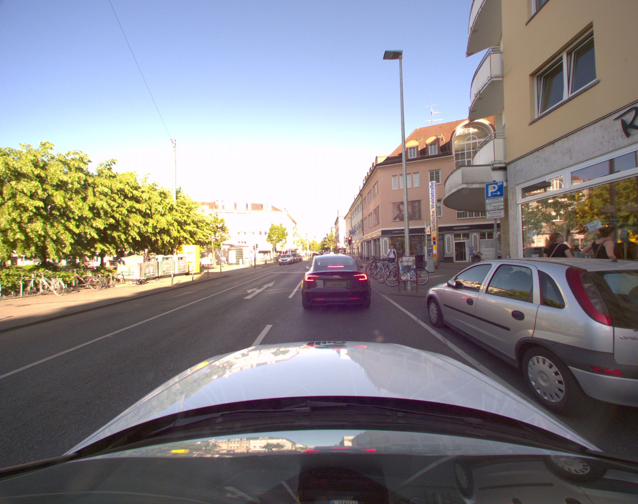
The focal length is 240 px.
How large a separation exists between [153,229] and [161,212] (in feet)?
4.13

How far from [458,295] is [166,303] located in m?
8.95

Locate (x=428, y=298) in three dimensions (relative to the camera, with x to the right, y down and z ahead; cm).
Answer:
(224, 100, 507)

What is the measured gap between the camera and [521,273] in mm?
2841

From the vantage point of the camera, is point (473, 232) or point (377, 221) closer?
point (473, 232)

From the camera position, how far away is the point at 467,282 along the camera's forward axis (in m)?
3.82

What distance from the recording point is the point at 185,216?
20.0m

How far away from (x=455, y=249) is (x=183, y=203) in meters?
26.2

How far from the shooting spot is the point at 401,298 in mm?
7474

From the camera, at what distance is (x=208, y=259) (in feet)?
114

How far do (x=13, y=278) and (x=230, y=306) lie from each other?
10.2 m

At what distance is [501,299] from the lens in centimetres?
291

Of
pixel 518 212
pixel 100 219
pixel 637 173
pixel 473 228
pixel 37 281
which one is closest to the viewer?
pixel 637 173

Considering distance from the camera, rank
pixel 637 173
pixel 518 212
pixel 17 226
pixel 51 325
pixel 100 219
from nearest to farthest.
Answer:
pixel 637 173, pixel 51 325, pixel 518 212, pixel 17 226, pixel 100 219

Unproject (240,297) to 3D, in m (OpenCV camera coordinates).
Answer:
(-2.91, 1.63, 8.40)

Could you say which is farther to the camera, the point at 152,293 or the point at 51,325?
the point at 152,293

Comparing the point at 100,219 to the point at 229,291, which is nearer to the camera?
the point at 229,291

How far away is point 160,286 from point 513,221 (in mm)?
16533

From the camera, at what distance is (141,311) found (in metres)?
7.12

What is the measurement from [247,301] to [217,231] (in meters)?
29.3

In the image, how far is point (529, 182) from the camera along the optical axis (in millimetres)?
7693

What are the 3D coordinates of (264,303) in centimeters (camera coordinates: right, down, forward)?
(-181, 160, 726)

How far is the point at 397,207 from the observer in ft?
87.7
